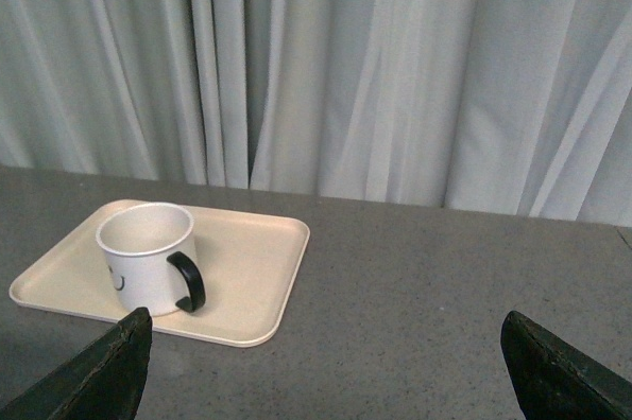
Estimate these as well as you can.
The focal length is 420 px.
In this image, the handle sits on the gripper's left.
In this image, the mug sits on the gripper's left.
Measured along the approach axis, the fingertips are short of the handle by 24.9 centimeters.
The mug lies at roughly 46.1 centimeters from the camera.
